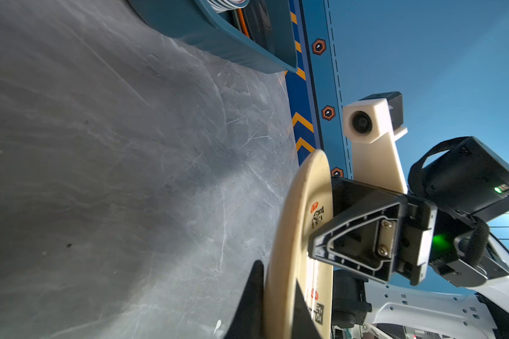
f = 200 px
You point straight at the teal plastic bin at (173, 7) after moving 2.9 in left and 4.6 in up.
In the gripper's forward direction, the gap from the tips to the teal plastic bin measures 4.9 in.
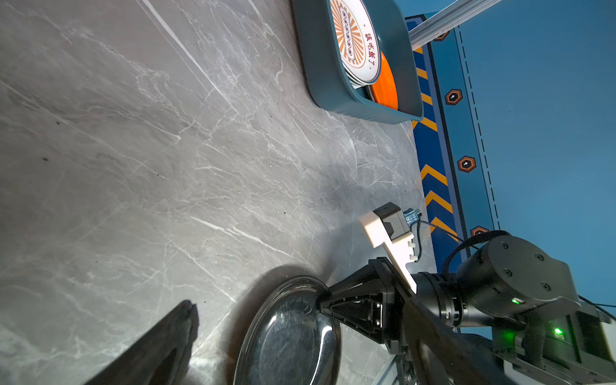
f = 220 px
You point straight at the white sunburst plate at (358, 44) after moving 4.3 in right and 5.1 in up.
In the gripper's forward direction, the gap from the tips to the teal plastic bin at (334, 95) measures 10.0 in.
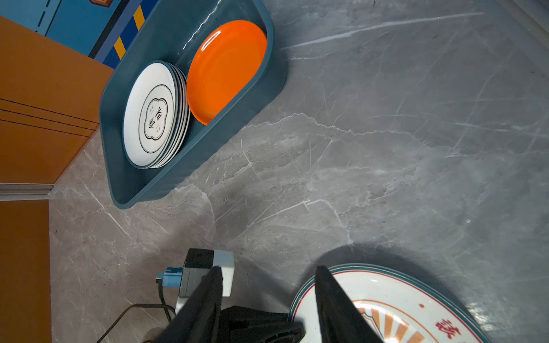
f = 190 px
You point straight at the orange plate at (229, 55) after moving 2.2 in left and 3.8 in up.
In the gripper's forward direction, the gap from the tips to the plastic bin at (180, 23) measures 13.3 in.
